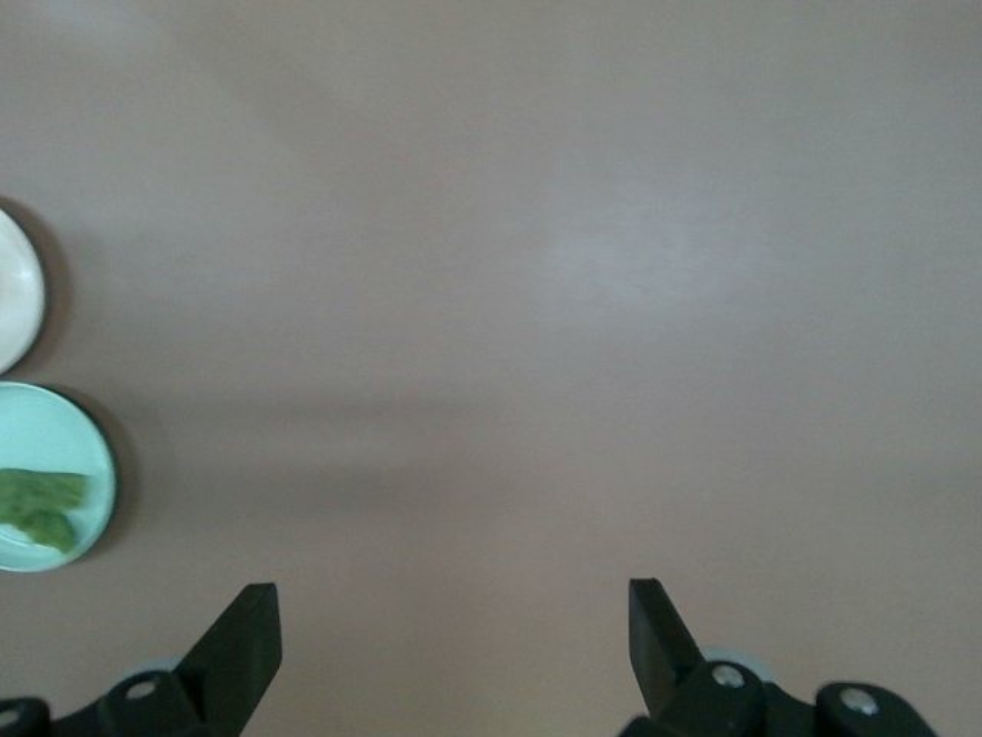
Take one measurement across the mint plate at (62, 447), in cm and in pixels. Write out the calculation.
True size: about 18.2 cm
Opposite edges: (59, 393), (59, 567)
Size in the image = 567 - 393 = 174 px
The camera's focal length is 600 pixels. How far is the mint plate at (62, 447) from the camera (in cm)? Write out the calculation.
Distance = focal length * true size / size in the image = 600 * 18.2 / 174 = 62.8 cm
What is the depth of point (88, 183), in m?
0.596
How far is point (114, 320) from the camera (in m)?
0.610
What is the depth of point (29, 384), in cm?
61.7
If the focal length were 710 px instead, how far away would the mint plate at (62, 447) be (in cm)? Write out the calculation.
Distance = focal length * true size / size in the image = 710 * 18.2 / 174 = 74.3 cm
